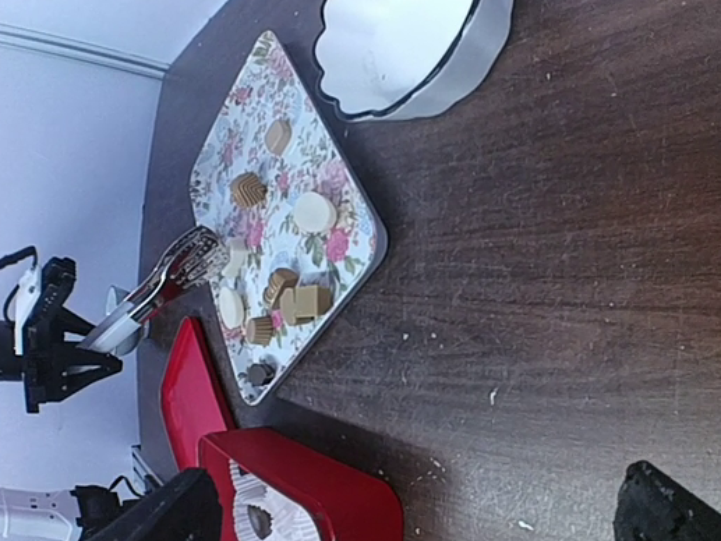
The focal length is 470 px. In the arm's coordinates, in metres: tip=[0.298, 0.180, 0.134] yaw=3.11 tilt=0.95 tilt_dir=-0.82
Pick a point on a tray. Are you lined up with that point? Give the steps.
Tray: pixel (339, 260)
Spot straight below the gripper: (622, 414)
Offset right in the image ≈ -0.183 m
Offset up in the image ≈ 0.090 m
Image right, in the arm's axes = (cos(yaw), sin(yaw)) = (cos(3.11), sin(3.11)) = (-1.000, 0.032)
Image up, in the arm's axes = (-sin(yaw), cos(yaw)) = (-0.032, -1.000)
Move = offset right × image right + offset up × image up = -0.183 × (-1.000, 0.032) + 0.090 × (-0.032, -1.000) = (0.180, -0.096) m
Target = tip + move = (0.298, 0.180) + (0.180, -0.096) = (0.478, 0.084) m
Length of the move = √(0.180² + (-0.096)²) = 0.204 m
Lined up (within 0.02 m)? 0.204 ≥ 0.02, so no
